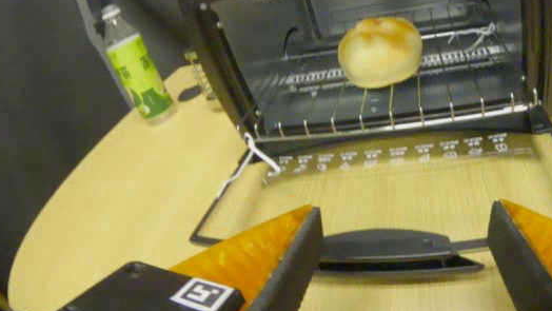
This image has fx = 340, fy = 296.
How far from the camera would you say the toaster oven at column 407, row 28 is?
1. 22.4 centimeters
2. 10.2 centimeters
1.
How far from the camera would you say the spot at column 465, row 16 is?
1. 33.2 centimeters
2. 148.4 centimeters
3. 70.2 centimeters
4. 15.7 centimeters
1.
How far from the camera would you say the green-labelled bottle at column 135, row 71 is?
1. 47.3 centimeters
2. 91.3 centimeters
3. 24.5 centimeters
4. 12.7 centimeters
1.
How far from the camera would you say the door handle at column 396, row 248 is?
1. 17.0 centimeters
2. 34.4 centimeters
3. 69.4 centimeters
1.
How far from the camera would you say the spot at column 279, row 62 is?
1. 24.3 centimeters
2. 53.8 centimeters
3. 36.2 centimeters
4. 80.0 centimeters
3.
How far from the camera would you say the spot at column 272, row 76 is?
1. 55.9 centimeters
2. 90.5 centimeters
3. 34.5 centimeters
3.
